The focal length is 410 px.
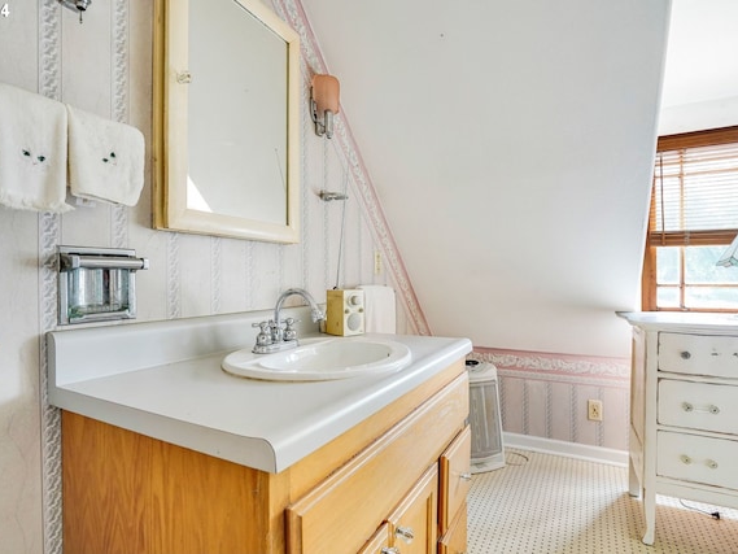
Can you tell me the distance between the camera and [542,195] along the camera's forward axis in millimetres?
1730

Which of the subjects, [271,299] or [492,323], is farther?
[492,323]

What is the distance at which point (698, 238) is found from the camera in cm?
201

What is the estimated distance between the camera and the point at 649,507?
60.4 inches

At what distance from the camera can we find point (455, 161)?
1741 mm

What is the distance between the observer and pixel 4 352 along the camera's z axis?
714mm

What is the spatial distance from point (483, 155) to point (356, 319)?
2.89 feet

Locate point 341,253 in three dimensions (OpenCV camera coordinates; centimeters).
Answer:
(-11, -10, 170)

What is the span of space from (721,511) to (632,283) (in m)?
1.01

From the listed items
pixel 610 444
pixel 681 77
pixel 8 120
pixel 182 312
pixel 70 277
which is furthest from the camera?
pixel 610 444

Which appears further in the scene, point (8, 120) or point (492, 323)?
point (492, 323)

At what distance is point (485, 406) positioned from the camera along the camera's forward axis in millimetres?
2101

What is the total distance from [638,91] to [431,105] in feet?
2.32

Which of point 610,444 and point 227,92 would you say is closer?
point 227,92

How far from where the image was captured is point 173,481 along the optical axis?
0.61 m

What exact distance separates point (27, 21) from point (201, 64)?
15.1 inches

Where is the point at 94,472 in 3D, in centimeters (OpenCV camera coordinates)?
(-49, 35, 72)

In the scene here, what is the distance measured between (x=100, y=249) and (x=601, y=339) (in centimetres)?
221

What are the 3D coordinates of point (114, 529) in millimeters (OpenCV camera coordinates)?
(-436, 433, 693)

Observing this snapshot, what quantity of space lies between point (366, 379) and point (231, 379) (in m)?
0.27

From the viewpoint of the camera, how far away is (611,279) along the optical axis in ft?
6.26

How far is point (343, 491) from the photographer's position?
2.11 ft

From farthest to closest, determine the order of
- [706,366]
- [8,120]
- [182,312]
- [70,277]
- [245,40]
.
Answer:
[706,366] > [245,40] > [182,312] > [70,277] > [8,120]
